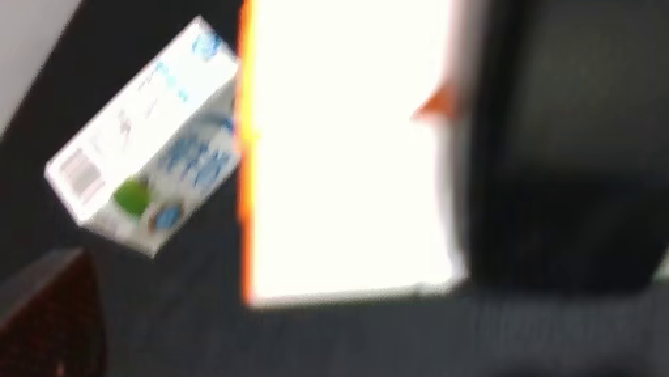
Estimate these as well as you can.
Query: how far left or right do the fingers have to go to be in line with the milk carton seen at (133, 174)
I need it in mm.
Result: 128 millimetres to the left to line up with the milk carton.
Query: If the end effector travels 300 millimetres straight along where it's pointed, does it stop short of the milk carton? Write 1 for yes and 0 for no.
Result: 0
